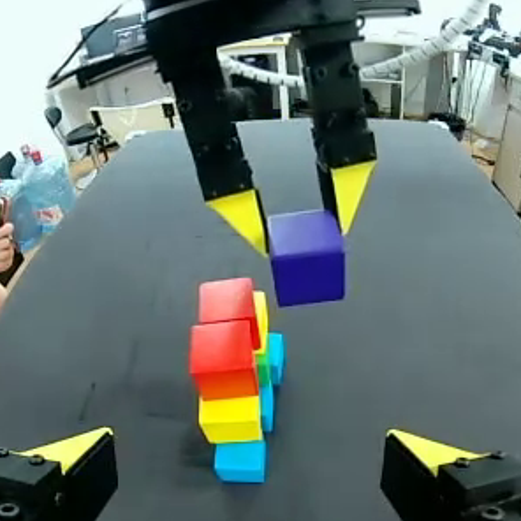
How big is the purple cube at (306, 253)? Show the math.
Physical size ≈ 4.1 cm
Endpoints: (301, 211), (313, 302)
Apparent size = √((313 - 301)² + (302 - 211)²) = 92 px
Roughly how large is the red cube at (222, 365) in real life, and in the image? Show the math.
Physical size ≈ 3.8 cm
Endpoints: (217, 324), (226, 397)
Apparent size = √((226 - 217)² + (397 - 324)²) = 74 px
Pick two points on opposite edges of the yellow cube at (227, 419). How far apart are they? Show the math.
Physical size ≈ 3.1 cm
Endpoints: (199, 421), (259, 417)
Apparent size = √((259 - 199)² + (421 - 417)²) = 60 px
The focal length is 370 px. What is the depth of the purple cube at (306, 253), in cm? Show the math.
Distance from the camera = focal length · physical size / apparent size = 370 · 4.1 / 92 = 16.5 cm
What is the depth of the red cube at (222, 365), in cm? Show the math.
Distance from the camera = focal length · physical size / apparent size = 370 · 3.8 / 74 = 19.0 cm
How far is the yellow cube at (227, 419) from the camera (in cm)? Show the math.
Distance from the camera = focal length · physical size / apparent size = 370 · 3.1 / 60 = 19.1 cm
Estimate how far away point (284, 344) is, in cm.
32.5
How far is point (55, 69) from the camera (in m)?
2.262
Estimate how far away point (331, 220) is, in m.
0.157
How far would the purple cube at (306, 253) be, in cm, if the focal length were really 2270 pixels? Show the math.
Distance from the camera = focal length · physical size / apparent size = 2270 · 4.1 / 92 = 101.2 cm
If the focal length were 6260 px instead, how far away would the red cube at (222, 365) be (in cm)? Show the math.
Distance from the camera = focal length · physical size / apparent size = 6260 · 3.8 / 74 = 321.5 cm
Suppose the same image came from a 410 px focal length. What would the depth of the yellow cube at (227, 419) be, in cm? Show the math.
Distance from the camera = focal length · physical size / apparent size = 410 · 3.1 / 60 = 21.2 cm
